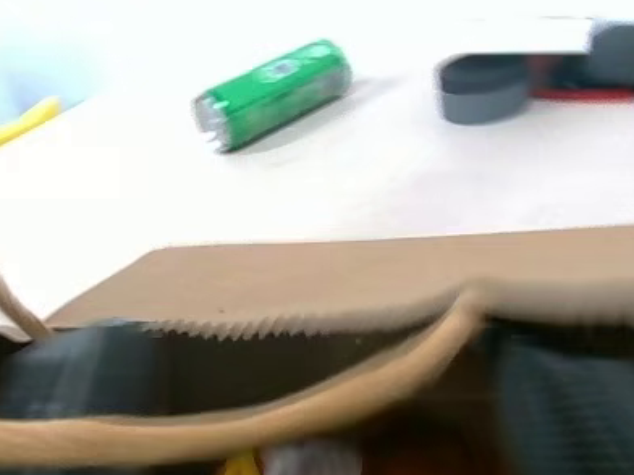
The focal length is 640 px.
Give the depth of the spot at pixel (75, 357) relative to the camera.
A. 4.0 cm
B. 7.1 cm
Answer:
B. 7.1 cm
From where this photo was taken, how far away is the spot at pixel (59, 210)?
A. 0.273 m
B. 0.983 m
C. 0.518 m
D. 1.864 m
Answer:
C. 0.518 m
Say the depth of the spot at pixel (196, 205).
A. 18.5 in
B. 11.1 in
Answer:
A. 18.5 in
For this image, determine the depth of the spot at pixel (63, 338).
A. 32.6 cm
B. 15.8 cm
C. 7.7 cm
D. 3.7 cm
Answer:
C. 7.7 cm
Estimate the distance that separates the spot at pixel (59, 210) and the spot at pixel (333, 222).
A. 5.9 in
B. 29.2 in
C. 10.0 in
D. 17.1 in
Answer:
C. 10.0 in
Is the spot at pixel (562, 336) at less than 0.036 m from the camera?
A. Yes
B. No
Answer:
B. No
